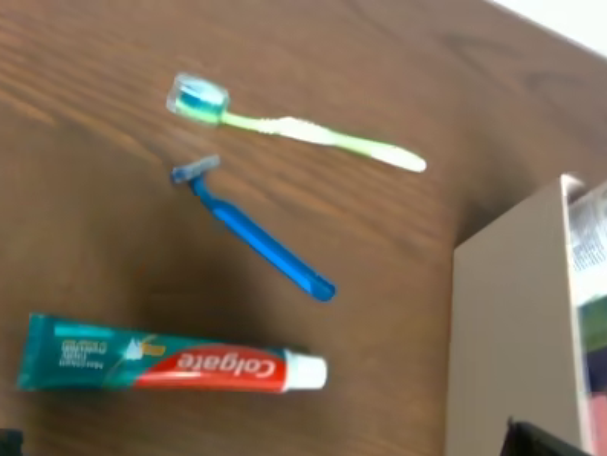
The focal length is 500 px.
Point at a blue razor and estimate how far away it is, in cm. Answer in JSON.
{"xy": [185, 175], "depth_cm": 28.0}
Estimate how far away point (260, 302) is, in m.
0.28
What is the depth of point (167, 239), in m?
0.28
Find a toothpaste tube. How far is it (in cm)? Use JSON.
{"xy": [81, 357], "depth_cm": 22.7}
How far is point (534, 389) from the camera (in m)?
0.23
